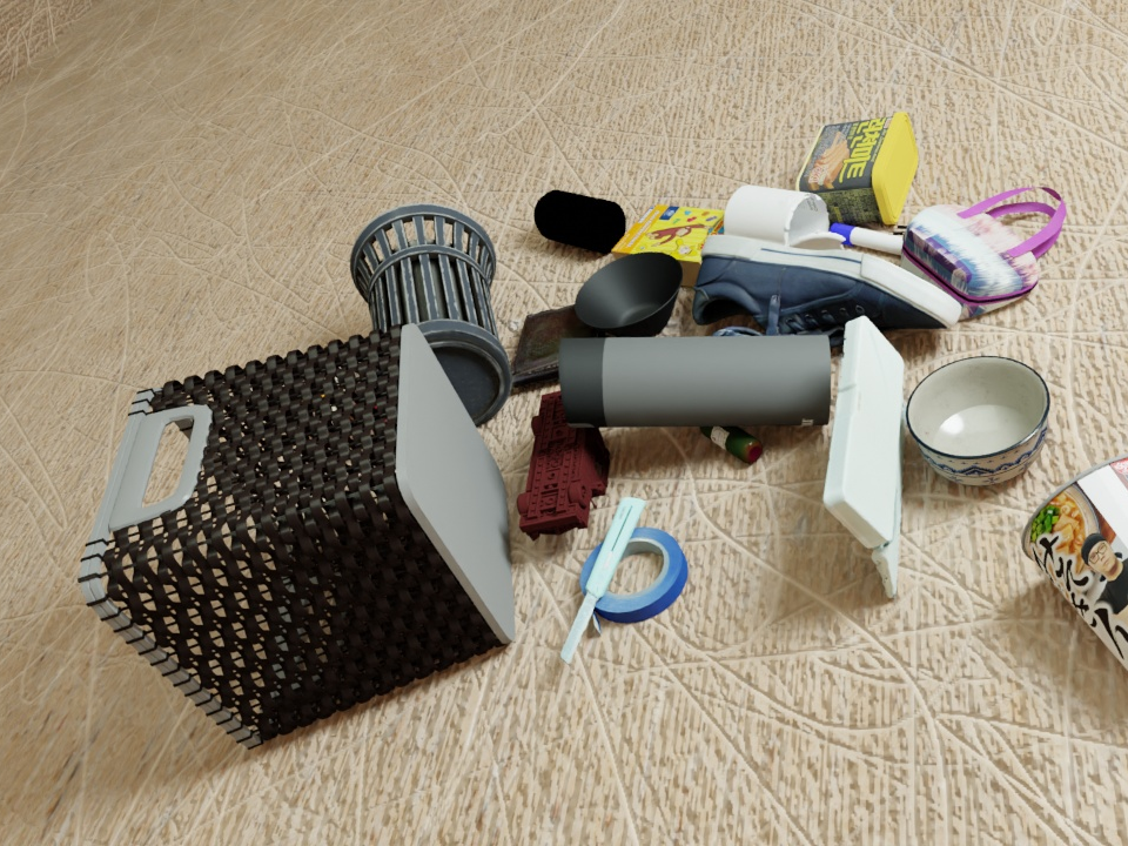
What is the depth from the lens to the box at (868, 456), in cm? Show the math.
Edge pixels: (863, 316), (893, 597)
True span across the line of sight ≈ 22.6 cm
Span in pixels = √((893 - 863)² + (597 - 316)²) = 283 px
Focal length ≈ 1080 px
Depth = focal length · true span / span in pixels = 1080 · 22.6 / 283 = 86.2 cm
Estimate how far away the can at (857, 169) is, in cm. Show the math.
Edge pixels: (801, 168), (917, 168)
True span across the line of sight ≈ 13.0 cm
Span in pixels = 917 - 801 = 116 px
Depth = focal length · true span / span in pixels = 1080 · 13.0 / 116 = 121.0 cm
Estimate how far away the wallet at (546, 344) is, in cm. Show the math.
Edge pixels: (513, 385), (583, 323)
True span across the line of sight ≈ 10.3 cm
Span in pixels = √((583 - 513)² + (385 - 323)²) = 94 px
Depth = focal length · true span / span in pixels = 1080 · 10.3 / 94 = 118.3 cm
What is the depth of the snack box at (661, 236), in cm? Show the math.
Edge pixels: (614, 246), (695, 282)
True span across the line of sight ≈ 10.2 cm
Span in pixels = √((695 - 614)² + (282 - 246)²) = 89 px
Depth = focal length · true span / span in pixels = 1080 · 10.2 / 89 = 123.8 cm
